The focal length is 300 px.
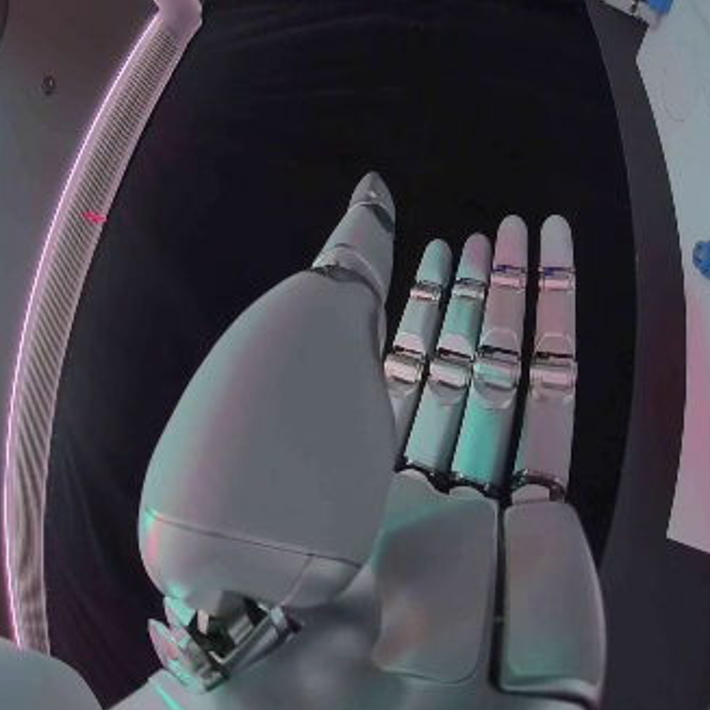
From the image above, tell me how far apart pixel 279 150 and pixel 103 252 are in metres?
0.842

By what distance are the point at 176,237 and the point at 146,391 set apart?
15.79 inches

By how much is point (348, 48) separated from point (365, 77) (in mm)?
145

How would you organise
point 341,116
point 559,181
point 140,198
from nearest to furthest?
1. point 559,181
2. point 341,116
3. point 140,198

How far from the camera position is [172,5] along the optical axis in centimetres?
87.6

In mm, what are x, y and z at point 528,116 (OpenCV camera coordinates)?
(458, -470, 592)

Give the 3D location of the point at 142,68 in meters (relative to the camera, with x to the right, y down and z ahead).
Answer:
(-0.980, -1.014, 0.882)

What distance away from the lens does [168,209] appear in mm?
852

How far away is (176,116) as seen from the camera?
0.932 meters

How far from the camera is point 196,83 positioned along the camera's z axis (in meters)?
0.937

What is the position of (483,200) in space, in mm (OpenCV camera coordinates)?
(293, -270, 604)

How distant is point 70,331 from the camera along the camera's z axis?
919 millimetres

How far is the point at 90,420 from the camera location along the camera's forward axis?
829 millimetres

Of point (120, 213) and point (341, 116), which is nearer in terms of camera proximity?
point (341, 116)

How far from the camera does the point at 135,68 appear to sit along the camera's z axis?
857 millimetres

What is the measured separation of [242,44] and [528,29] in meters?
1.096

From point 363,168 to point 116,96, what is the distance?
1.184m

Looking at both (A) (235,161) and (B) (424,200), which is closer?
(B) (424,200)

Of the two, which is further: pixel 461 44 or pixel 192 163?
pixel 192 163

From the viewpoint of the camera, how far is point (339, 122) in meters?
0.727

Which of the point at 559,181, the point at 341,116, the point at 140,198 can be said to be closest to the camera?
the point at 559,181

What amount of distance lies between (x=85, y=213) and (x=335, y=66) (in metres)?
1.107

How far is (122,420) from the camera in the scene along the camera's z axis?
789mm
